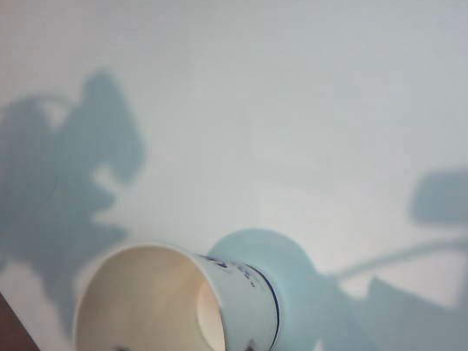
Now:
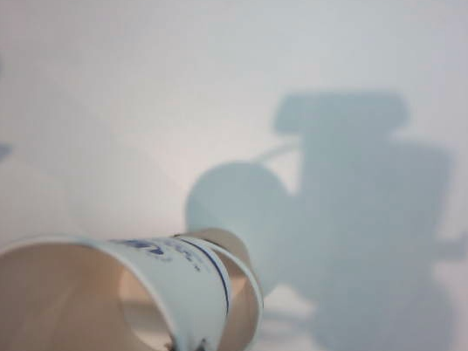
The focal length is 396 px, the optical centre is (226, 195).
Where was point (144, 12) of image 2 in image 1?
[356, 100]
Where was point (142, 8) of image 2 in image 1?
[355, 94]
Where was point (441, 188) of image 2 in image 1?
out of view
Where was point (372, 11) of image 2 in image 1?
out of view
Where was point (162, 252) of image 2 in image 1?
moved
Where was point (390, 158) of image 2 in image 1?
out of view
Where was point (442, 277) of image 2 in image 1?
out of view
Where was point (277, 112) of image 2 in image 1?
out of view
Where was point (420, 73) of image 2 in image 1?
out of view
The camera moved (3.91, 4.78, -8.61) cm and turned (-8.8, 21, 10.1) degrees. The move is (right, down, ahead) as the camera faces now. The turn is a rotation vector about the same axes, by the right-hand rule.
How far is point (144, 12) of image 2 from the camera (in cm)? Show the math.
In image 1: (356, 100)
Lens distortion: small
With the camera's turn undone = (356, 100) rotated by (8.8, -21, -10.1) degrees = (186, 29)
Parallax in x = 186 - 144 = 42 px
Pixels from centre = 186 - 226 = -40 px
Depth = (focal length * move right - pixels from centre * move ahead) / parallax = (396 * 3.91 - (-40) * (-8.61)) / 42 = (1548.36 - 344.4) / 42 = 1203.96 / 42 = 28.7 cm
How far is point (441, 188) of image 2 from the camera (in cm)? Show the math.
In image 1: out of view, so can't triangulate
Depth by eye: about 28.4 cm
